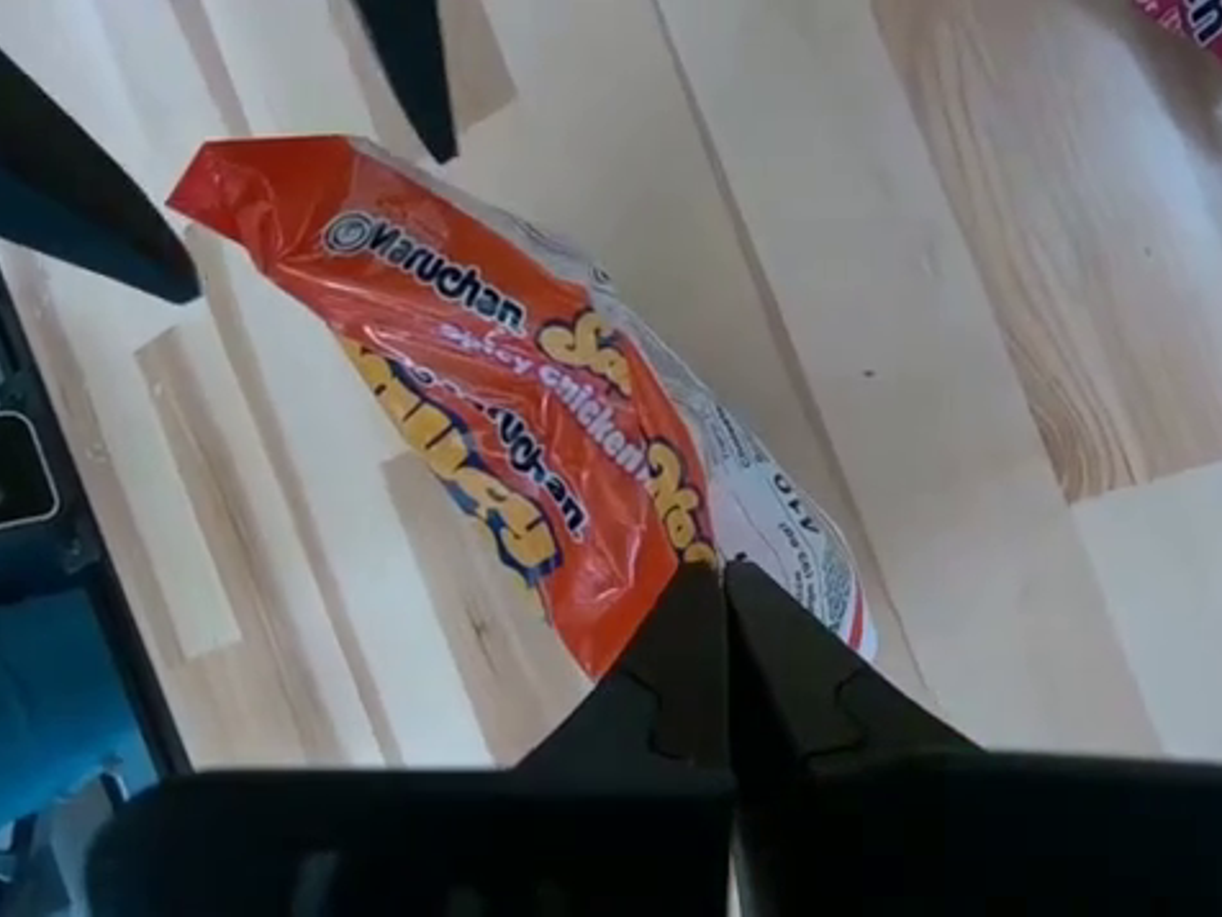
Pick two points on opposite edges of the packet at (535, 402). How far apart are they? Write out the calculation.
Real size: about 4.2 cm
Endpoints: (444, 484), (632, 317)
Size in the image = sqrt((632 - 444)^2 + (484 - 317)^2) = 251 px
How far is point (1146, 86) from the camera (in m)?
0.165
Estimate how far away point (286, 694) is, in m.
0.296
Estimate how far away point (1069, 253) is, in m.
0.175
